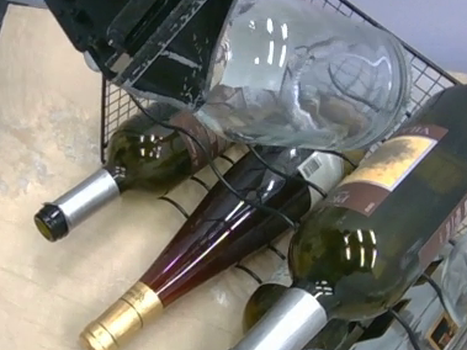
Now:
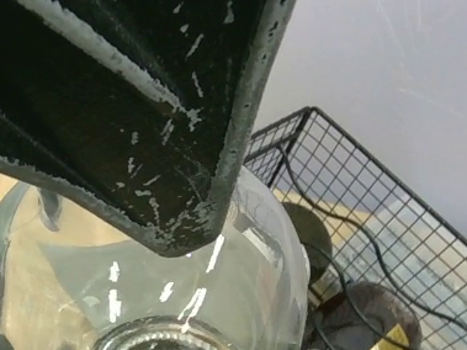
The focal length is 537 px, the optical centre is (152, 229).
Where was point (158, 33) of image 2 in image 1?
moved
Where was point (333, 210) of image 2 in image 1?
hidden
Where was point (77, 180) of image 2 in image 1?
moved
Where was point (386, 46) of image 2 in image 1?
out of view
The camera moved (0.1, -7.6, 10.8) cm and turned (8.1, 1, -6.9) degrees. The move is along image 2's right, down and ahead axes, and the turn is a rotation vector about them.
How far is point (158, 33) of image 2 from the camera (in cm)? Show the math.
Same point in image 1: it moved, so can't triangulate
Depth ≈ 6.5 cm
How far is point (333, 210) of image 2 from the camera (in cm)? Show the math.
Same point in image 1: hidden, so can't triangulate
Depth ≈ 54.6 cm
